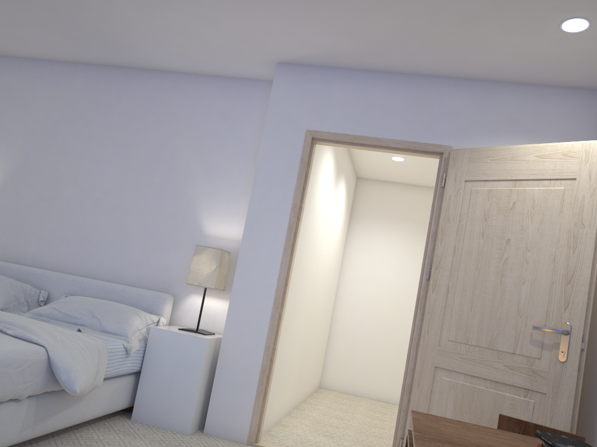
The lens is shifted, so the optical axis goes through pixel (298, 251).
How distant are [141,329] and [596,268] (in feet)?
8.69

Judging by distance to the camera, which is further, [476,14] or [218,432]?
[218,432]

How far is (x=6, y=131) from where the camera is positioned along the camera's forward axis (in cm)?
423

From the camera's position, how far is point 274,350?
329 centimetres

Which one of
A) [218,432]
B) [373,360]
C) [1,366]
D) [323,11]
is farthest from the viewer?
[373,360]

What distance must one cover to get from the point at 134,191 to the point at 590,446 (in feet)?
11.1

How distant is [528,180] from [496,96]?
690mm

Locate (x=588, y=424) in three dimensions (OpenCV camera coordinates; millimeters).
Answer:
(1480, 883, 2634)

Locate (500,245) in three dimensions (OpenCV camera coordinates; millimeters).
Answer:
(1114, -29, 2847)

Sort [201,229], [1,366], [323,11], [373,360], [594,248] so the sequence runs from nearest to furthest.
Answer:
[1,366]
[594,248]
[323,11]
[201,229]
[373,360]

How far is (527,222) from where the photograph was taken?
2.77 m

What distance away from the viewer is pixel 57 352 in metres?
2.44

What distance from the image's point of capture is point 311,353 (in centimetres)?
496

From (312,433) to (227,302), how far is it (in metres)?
1.15

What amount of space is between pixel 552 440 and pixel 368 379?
4.52 m

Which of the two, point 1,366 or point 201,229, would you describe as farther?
point 201,229

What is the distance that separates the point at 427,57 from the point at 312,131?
834 mm

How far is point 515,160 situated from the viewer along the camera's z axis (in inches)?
113

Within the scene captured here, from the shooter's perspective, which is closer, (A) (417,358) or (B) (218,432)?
(A) (417,358)

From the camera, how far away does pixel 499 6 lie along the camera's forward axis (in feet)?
8.14

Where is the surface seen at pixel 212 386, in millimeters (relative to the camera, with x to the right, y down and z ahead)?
(-577, 911, 3463)

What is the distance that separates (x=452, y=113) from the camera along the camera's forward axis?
324 centimetres

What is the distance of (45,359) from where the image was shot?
2383mm
